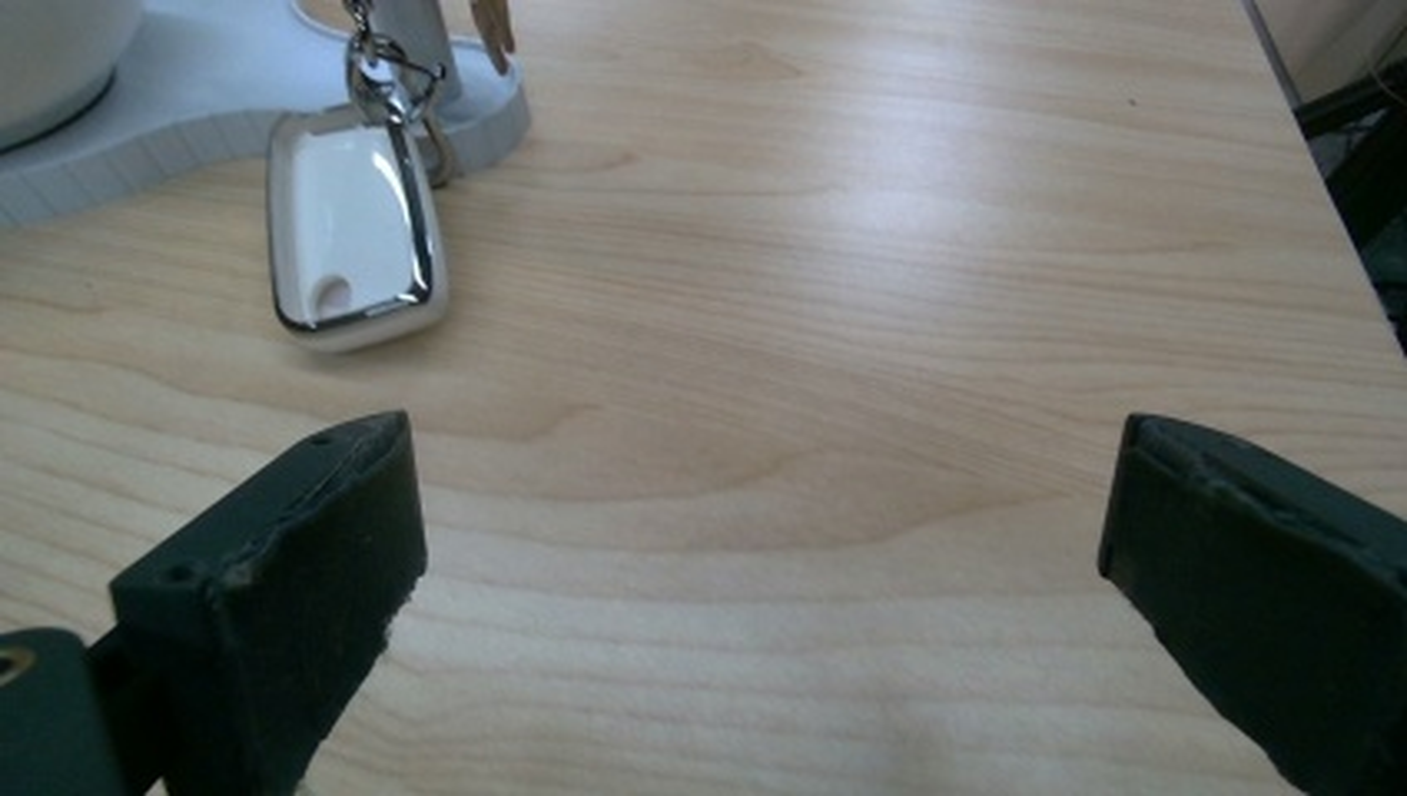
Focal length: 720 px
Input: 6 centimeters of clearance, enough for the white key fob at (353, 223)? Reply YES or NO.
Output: YES.
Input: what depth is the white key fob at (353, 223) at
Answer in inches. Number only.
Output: 7.0
